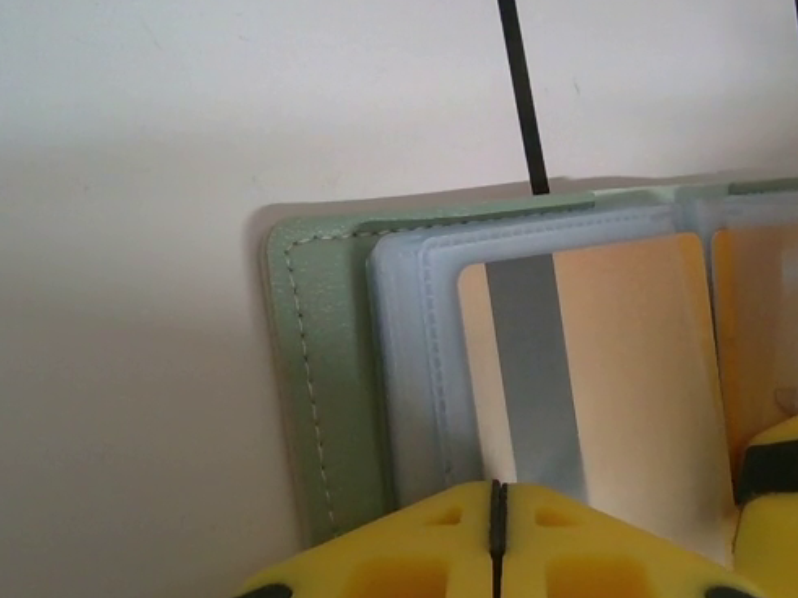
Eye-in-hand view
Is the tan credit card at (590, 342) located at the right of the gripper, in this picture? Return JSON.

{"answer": true}

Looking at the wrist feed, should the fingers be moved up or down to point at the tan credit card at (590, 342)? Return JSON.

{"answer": "up"}

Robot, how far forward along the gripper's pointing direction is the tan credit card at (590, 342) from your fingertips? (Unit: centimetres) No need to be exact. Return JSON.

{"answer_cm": 2}

